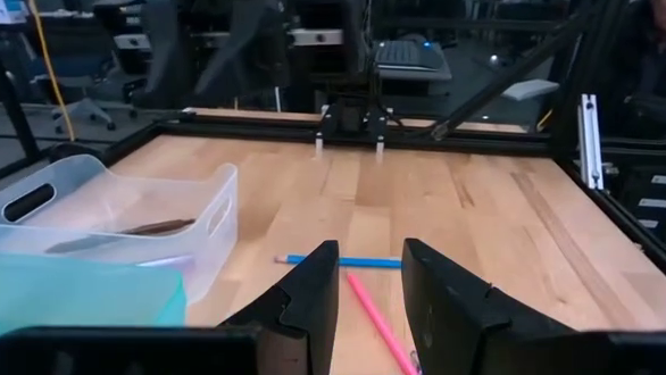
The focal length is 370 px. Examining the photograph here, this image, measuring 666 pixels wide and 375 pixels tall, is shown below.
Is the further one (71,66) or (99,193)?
(71,66)

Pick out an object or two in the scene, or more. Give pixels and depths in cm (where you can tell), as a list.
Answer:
- clear tray [98, 218]
- dark stick [155, 227]: 40.8 cm

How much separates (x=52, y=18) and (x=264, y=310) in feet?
7.365

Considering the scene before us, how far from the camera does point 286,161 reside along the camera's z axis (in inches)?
23.18

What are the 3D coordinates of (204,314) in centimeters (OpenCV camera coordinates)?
(-10.9, 10.7, 31.0)

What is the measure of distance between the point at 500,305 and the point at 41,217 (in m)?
0.442

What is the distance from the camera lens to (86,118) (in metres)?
3.108

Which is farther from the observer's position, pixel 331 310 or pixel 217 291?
pixel 217 291

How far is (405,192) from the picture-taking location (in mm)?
507

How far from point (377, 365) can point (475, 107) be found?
0.459m

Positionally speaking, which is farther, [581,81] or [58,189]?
[581,81]

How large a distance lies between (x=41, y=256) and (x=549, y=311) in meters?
0.414

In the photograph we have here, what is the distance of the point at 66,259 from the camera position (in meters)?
0.272

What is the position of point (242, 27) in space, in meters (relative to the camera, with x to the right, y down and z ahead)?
(-0.056, -0.098, 0.228)

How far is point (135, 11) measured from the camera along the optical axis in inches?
10.08

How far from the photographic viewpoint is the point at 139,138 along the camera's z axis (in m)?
0.636

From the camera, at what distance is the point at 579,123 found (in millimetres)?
563

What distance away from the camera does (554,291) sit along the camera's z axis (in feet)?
1.116
